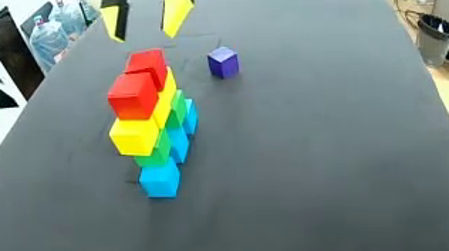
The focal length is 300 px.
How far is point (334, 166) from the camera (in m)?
0.30
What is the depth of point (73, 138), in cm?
38.3
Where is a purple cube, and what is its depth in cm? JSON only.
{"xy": [225, 60], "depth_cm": 38.7}
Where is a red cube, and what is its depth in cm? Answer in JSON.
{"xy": [132, 92], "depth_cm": 22.7}
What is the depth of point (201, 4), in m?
0.58
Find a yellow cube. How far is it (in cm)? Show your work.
Pixel: (135, 138)
Endpoints: (111, 139), (158, 135)
Apparent span = √((158 - 111)² + (139 - 135)²) = 47 px
Actual span ≈ 4.1 cm
Distance from the camera = focal length · actual span / apparent span = 300 · 4.1 / 47 = 26.2 cm
